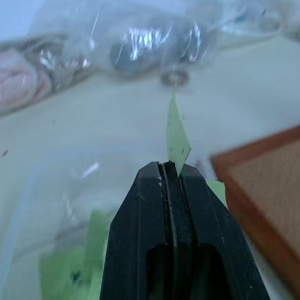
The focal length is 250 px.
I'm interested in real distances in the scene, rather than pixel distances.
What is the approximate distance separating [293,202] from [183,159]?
0.674 feet

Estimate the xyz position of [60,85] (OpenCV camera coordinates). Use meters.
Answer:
(-0.133, -0.096, 0.359)

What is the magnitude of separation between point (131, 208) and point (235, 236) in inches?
1.09

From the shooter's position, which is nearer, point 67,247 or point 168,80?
point 67,247

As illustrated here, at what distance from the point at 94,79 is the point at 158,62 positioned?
0.374 ft

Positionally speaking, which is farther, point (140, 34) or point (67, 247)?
point (140, 34)

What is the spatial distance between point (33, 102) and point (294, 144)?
0.349 m

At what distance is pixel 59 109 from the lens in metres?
0.357

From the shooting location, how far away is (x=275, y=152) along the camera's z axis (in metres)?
0.284

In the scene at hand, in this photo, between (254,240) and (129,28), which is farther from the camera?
(129,28)

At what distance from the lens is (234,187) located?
0.801ft

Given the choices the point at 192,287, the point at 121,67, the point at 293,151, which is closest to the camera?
the point at 192,287

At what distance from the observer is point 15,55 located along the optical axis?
356 millimetres

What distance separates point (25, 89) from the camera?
324mm

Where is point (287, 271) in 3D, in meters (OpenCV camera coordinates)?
(0.106, 0.094, 0.189)

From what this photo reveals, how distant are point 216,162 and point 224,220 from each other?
0.212 m

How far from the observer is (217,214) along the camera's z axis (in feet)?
0.216

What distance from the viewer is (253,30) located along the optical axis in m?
0.443

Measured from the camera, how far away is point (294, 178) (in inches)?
10.11

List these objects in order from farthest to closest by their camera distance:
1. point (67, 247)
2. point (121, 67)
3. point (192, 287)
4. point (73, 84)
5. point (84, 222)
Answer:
point (73, 84), point (121, 67), point (84, 222), point (67, 247), point (192, 287)

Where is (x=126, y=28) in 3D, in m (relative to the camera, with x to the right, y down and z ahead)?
(-0.036, -0.190, 0.382)

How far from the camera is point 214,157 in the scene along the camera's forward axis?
0.902 ft

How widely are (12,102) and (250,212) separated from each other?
1.029ft
